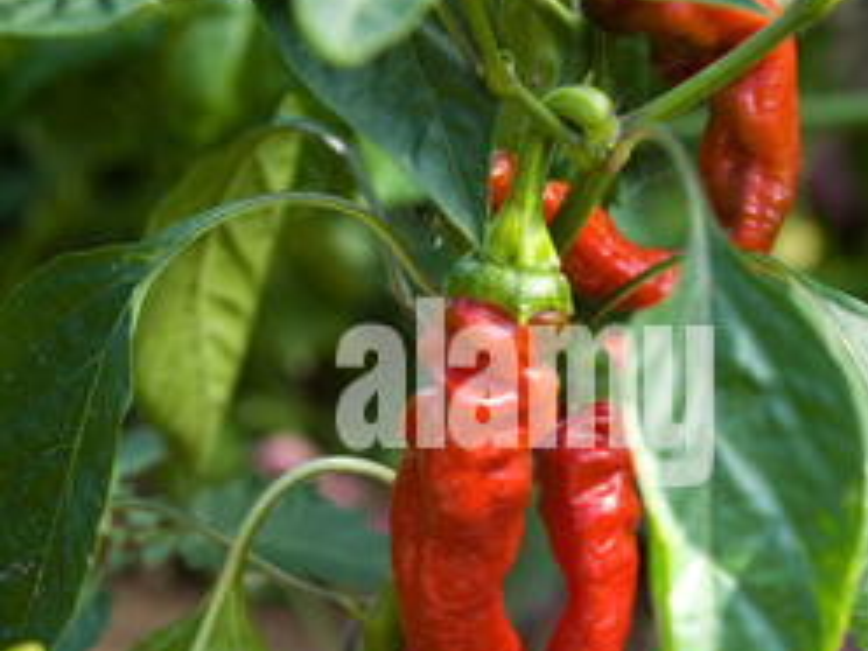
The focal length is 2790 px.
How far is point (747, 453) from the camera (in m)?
0.441
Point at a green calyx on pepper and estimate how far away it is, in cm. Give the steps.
Location: (516, 253)
Endpoints: (516, 323), (533, 141)
Size in the image = √((533 − 516)² + (323 − 141)²) = 183 px
Actual size ≈ 3.3 cm
Depth = focal length × actual size / size in the image = 2790 × 3.3 / 183 = 50.3 cm
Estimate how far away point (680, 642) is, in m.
0.427
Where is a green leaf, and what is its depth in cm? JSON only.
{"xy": [740, 554], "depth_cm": 43.6}
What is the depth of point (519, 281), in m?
0.497
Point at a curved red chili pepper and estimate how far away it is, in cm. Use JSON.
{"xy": [467, 512], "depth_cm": 51.2}
